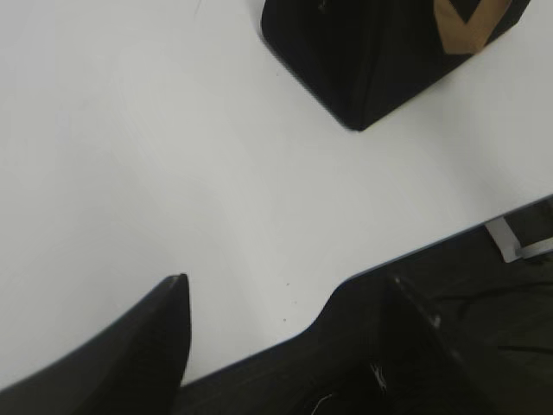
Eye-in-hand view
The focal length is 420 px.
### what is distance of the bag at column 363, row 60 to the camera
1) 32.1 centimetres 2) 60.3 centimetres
1)

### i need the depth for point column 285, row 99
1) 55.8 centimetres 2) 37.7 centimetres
2)

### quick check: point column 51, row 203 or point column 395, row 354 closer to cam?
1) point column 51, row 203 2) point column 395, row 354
2)

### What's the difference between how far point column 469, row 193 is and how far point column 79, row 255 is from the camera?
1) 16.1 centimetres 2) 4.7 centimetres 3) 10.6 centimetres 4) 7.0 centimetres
2)

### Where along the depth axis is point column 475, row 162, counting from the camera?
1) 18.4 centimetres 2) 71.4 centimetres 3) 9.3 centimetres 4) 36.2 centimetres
4)

